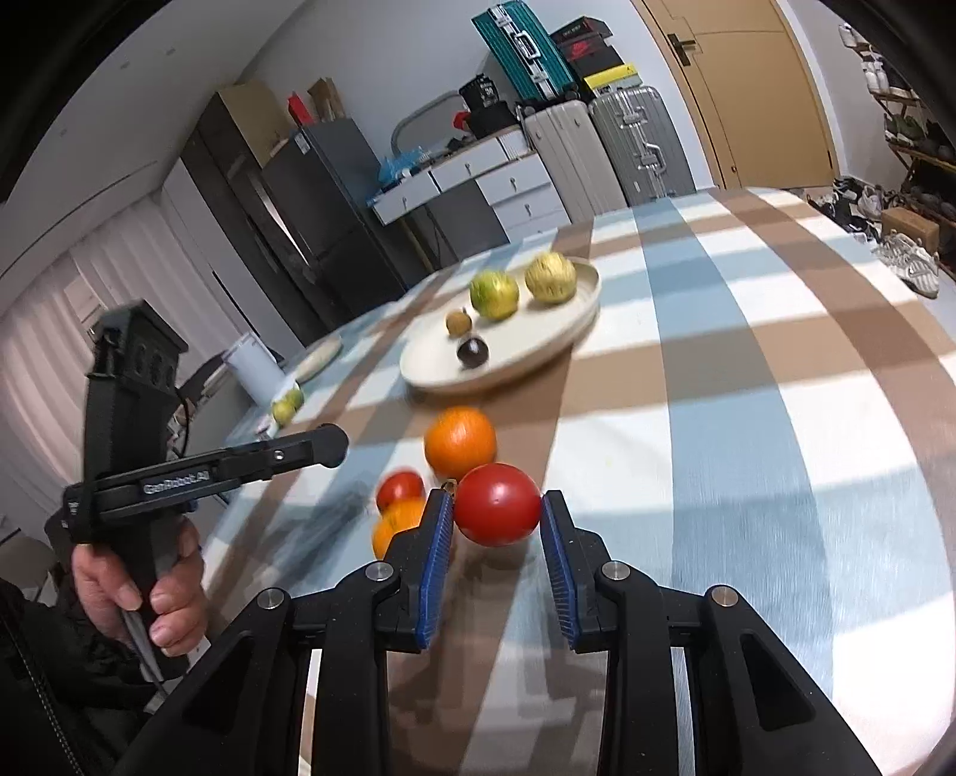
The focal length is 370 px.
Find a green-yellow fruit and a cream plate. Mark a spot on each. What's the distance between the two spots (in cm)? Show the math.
Green-yellow fruit: pixel (493, 292), depth ~ 33.8 cm
Cream plate: pixel (423, 359), depth ~ 35.1 cm
Gap across the image ~ 9.3 cm
Depth gap = 35.1 - 33.8 = 1.3 cm
Straight-line distance = sqrt(gap across the image**2 + depth gap**2) = sqrt(9.3**2 + 1.3**2) = 9.4 cm
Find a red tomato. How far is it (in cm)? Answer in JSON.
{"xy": [496, 499], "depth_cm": 11.6}
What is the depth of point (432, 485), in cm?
23.2
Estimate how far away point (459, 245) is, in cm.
244.7
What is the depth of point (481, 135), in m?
1.53
